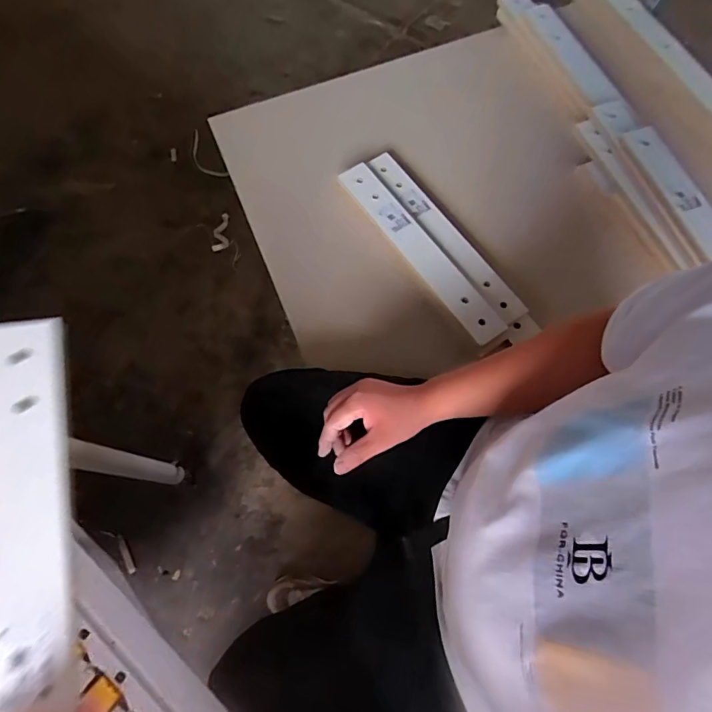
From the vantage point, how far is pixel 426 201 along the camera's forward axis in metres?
0.849

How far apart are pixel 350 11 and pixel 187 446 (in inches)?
66.63

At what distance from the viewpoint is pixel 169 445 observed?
132.5 cm

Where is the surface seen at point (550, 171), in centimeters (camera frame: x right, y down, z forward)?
(35.9, -34.2, 87.0)

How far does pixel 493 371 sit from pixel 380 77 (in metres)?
0.810

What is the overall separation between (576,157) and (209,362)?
1.105 m

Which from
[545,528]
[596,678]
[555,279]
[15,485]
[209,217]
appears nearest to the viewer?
[596,678]

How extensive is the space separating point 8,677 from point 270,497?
0.992 m

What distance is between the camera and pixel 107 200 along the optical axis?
1.630 metres

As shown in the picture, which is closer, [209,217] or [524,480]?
[524,480]

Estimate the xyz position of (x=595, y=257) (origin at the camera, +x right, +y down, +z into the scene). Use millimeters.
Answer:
(420, -174, 826)

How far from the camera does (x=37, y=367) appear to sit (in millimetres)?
431

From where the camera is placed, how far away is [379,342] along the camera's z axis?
793mm

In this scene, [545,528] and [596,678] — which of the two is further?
[545,528]

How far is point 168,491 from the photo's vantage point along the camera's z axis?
4.130 ft

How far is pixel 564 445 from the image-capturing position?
1.124ft

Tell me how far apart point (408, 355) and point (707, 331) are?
53.3 centimetres

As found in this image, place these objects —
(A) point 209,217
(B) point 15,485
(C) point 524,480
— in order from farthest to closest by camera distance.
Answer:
(A) point 209,217, (B) point 15,485, (C) point 524,480

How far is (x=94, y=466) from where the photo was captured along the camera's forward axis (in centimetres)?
85.8

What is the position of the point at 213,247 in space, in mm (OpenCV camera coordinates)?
(-469, -355, 1544)

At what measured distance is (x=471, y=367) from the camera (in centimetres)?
54.6

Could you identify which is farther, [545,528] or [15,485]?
[15,485]

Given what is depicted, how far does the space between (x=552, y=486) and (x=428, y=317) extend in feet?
1.449
